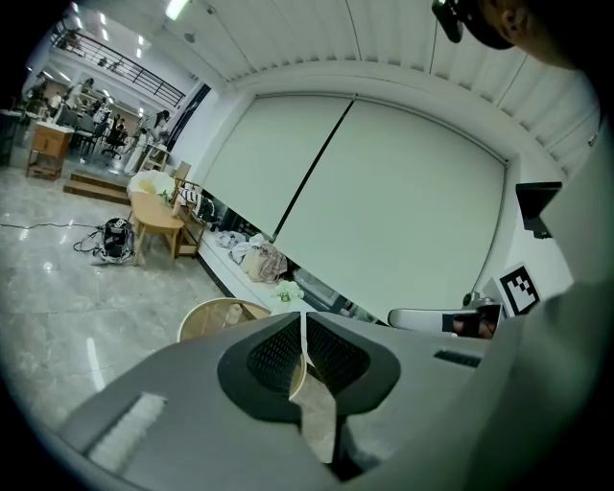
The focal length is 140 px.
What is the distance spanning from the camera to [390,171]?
1072 mm

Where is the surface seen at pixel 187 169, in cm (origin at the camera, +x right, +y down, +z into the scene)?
(-207.1, -130.1, 195.0)

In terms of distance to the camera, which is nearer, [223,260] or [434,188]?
[434,188]

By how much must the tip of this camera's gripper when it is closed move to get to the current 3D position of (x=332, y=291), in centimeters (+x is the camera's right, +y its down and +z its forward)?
(27.2, 45.7, 138.7)

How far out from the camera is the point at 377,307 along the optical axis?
1.038 meters

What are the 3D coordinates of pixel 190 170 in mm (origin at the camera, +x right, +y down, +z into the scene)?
(-1960, -1246, 1917)

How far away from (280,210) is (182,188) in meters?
1.315

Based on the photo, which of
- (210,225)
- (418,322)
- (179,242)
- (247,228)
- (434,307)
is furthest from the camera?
(247,228)

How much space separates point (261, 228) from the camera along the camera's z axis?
1.478 m

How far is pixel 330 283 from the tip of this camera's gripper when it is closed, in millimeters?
1136

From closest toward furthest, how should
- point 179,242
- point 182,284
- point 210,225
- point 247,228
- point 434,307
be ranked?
point 434,307
point 182,284
point 179,242
point 210,225
point 247,228

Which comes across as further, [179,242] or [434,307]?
[179,242]

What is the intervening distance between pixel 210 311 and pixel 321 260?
89.6 centimetres

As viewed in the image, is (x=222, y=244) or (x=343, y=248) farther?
(x=222, y=244)

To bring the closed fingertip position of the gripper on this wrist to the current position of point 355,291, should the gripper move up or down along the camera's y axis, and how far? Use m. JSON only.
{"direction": "down", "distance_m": 0.333}

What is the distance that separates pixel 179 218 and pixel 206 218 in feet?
1.012

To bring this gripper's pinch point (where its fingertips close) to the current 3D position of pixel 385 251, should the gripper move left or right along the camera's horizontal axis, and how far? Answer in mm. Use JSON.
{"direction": "right", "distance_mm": 611}

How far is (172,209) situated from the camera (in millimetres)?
1195

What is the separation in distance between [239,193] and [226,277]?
1.017 metres

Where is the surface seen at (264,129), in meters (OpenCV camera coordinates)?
(-0.568, -1.545, 1.633)

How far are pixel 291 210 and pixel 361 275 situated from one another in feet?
2.855

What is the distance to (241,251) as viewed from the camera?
4.252ft

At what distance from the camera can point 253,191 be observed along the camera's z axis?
5.139 ft

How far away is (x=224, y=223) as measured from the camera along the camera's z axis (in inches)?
69.42

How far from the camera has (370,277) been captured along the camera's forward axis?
1079 millimetres

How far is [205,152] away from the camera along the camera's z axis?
1803 millimetres

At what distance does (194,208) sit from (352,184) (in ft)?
5.307
